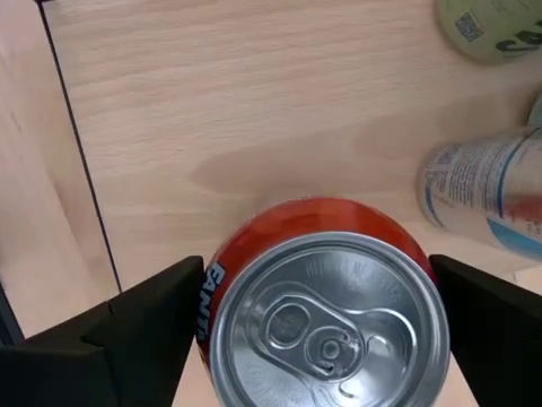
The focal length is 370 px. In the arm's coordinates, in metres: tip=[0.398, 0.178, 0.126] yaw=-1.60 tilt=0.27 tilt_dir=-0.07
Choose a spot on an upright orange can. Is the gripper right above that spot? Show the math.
Upright orange can: pixel (315, 311)
Spot straight below the gripper: (320, 268)
Gap right in the picture ≈ -0.003 m
Gap up in the picture ≈ -0.004 m
Picture right, in the arm's axes = (cos(yaw), sin(yaw)) = (cos(-1.60), sin(-1.60)) = (-0.029, -1.000)
Picture up, in the arm's axes = (-sin(yaw), cos(yaw)) = (1.000, -0.029)
Move = gap right × picture right + gap up × picture up = -0.003 × (-0.029, -1.000) + (-0.004) × (1.000, -0.029) = (-0.004, 0.003) m
New position = tip + move = (0.398, 0.178) + (-0.004, 0.003) = (0.394, 0.181) m
Distance to move = √((-0.004)² + 0.003²) = 0.005 m
Lined up (within 0.02 m)? 0.005 < 0.02, so yes
